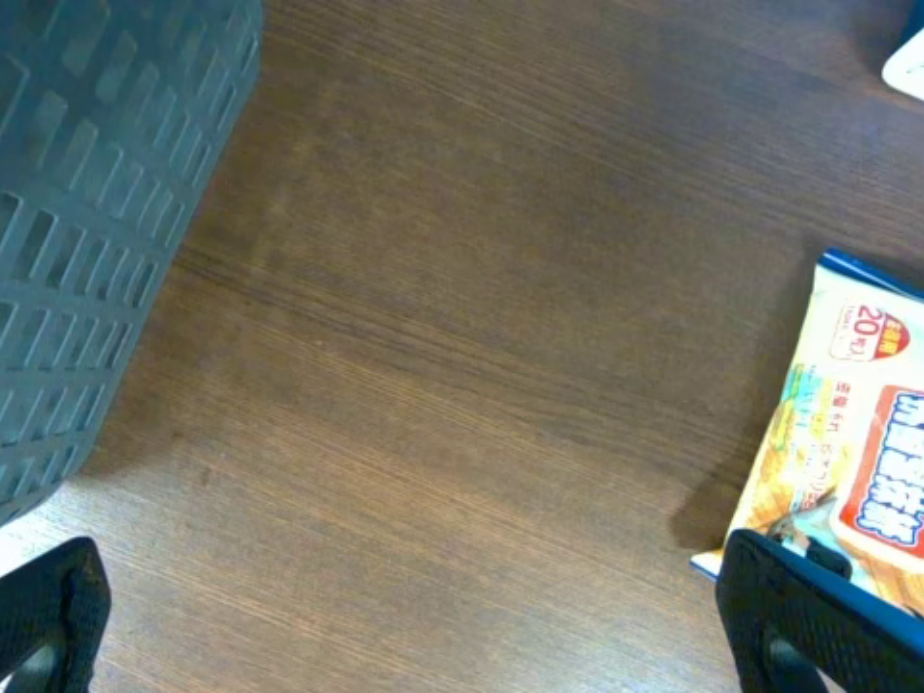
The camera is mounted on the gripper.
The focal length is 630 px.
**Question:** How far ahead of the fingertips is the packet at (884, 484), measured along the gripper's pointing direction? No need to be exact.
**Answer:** 22 cm or so.

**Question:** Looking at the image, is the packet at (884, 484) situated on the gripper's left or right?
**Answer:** Right, I think.

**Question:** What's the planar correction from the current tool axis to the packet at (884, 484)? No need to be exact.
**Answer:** Move 27 cm right and 16 cm down.

